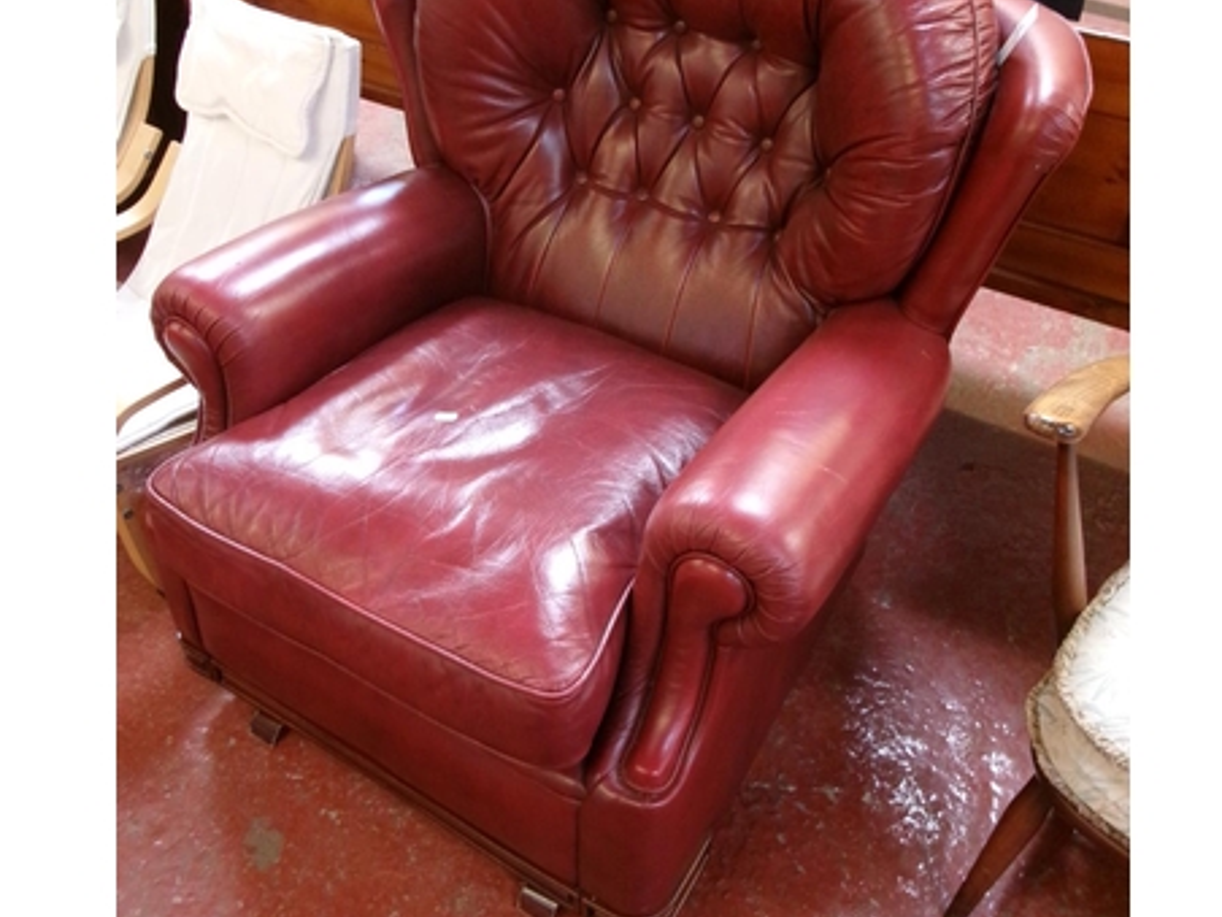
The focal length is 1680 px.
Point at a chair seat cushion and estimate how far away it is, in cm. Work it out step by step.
Position in the image: (455, 515)
Edge pixels: (174, 569), (736, 407)
Span in pixels = √((736 - 174)² + (569 - 407)²) = 585 px
Real span ≈ 56.7 cm
Distance from the camera = focal length · real span / span in pixels = 1680 · 56.7 / 585 = 162.8 cm
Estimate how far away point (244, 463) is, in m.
1.670
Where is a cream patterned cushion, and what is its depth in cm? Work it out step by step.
Position in the image: (1090, 712)
Edge pixels: (1088, 818), (1123, 566)
Span in pixels = √((1123 - 1088)² + (818 - 566)²) = 254 px
Real span ≈ 22.6 cm
Distance from the camera = focal length · real span / span in pixels = 1680 · 22.6 / 254 = 149.5 cm
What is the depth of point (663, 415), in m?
1.745
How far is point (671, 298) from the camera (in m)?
1.879
